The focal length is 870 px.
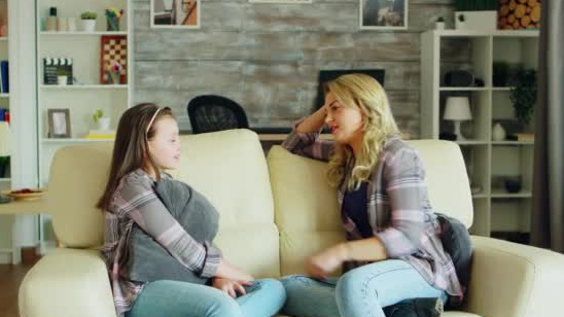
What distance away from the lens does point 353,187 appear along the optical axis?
2811 millimetres

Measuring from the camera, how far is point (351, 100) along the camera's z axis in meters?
2.81

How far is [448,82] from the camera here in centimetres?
620

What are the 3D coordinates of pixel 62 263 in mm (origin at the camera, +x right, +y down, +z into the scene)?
(-620, 298, 2462)

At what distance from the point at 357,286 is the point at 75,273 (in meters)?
0.78

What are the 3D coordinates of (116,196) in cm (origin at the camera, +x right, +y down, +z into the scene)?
(-49, 11, 261)

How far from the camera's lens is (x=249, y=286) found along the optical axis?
2.71m

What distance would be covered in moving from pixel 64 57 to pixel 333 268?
3.96 metres

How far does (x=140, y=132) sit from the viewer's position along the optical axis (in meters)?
2.68

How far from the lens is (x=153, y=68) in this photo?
6273 millimetres

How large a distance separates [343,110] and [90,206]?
0.86 metres

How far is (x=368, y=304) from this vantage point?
8.05 feet

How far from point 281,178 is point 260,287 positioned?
0.53 metres

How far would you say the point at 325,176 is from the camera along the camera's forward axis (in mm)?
3028

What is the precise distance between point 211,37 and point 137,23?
1.76 feet

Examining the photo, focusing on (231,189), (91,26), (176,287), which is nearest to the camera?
(176,287)

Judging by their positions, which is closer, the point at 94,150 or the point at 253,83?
the point at 94,150

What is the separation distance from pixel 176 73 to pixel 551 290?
4181 millimetres

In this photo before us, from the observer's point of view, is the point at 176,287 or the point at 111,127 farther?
the point at 111,127

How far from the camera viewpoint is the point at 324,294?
8.70ft

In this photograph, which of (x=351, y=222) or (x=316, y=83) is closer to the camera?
(x=351, y=222)

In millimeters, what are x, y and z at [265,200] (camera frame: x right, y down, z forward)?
(-59, 144, 3018)

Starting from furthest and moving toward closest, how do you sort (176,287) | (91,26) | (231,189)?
(91,26) → (231,189) → (176,287)
